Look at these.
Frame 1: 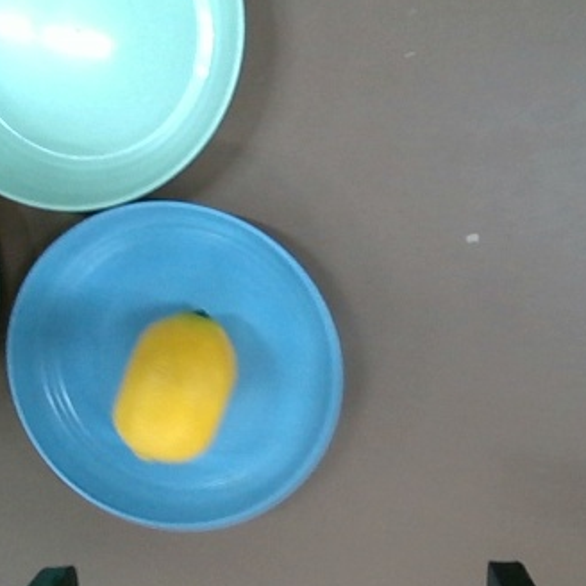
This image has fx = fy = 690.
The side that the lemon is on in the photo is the left.
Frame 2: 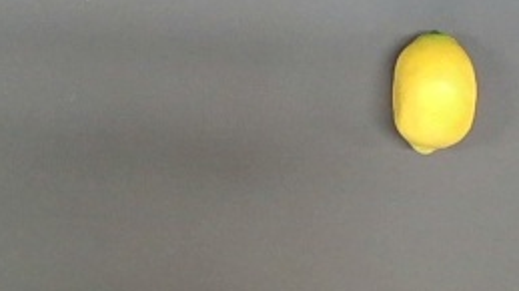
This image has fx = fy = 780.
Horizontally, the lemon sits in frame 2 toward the right.
